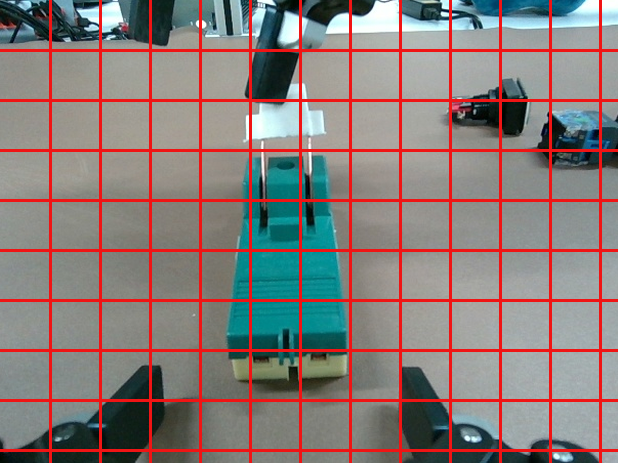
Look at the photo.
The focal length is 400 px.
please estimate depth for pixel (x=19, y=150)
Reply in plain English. Pixel (x=19, y=150) has a depth from the camera of 323 millimeters.
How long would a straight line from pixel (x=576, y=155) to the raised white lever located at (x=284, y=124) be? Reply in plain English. The segment joining pixel (x=576, y=155) and the raised white lever located at (x=284, y=124) has a length of 227 millimeters.
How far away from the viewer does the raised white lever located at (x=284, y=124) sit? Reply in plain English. The distance between the camera and the raised white lever located at (x=284, y=124) comes out to 210 millimeters.
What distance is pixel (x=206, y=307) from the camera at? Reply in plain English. From the look of it, pixel (x=206, y=307) is 186 millimeters from the camera.
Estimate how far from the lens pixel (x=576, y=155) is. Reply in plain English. Pixel (x=576, y=155) sits 293 millimeters from the camera.
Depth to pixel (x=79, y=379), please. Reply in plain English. Pixel (x=79, y=379) has a depth from the camera of 155 millimeters.
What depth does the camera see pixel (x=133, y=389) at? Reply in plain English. Relative to the camera, pixel (x=133, y=389) sits at a depth of 129 millimeters.
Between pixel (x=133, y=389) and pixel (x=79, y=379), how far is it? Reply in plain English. The straight-line distance between pixel (x=79, y=379) and pixel (x=133, y=389) is 43 millimeters.
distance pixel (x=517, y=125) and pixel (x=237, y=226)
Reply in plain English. The segment joining pixel (x=517, y=125) and pixel (x=237, y=226) has a length of 256 millimeters.
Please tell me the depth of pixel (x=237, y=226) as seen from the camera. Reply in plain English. Along the camera's viewing axis, pixel (x=237, y=226) is 238 millimeters out.
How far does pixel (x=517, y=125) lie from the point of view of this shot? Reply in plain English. From where the picture was taken, pixel (x=517, y=125) is about 337 millimeters away.
